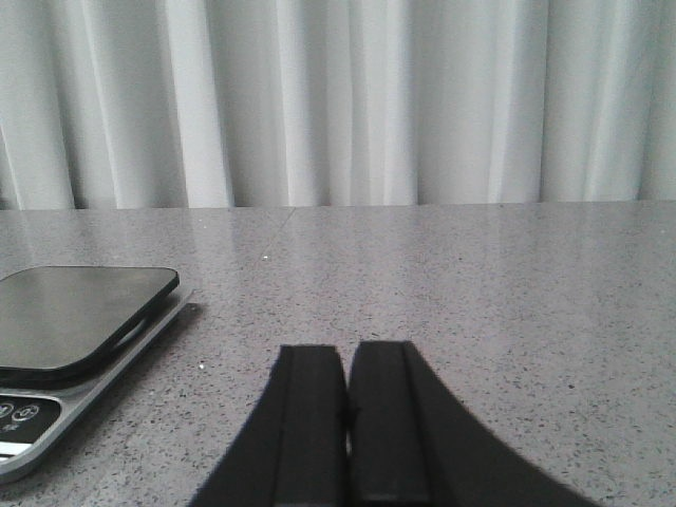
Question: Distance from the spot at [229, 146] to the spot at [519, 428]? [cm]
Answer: 58.5

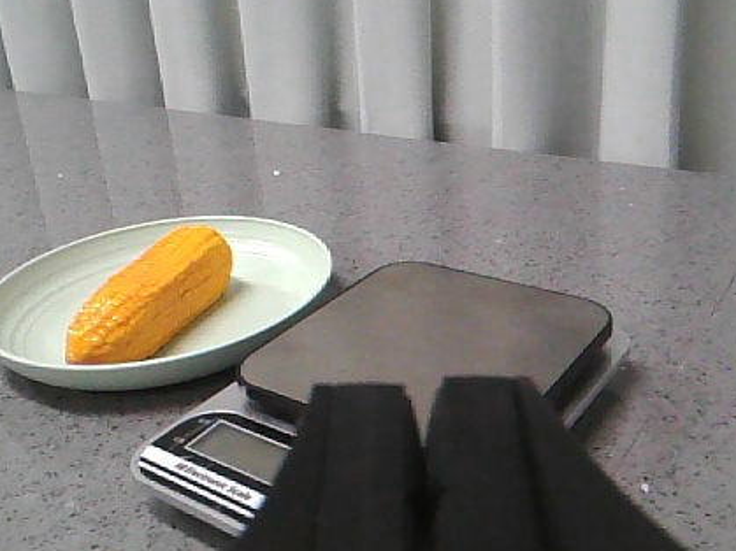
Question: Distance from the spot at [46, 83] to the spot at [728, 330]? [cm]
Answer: 92.5

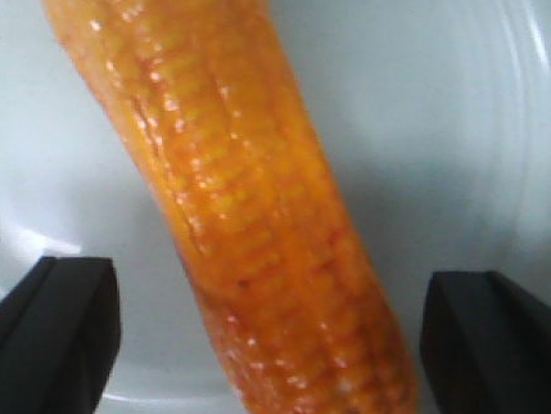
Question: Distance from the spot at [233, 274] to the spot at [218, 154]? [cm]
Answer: 2.3

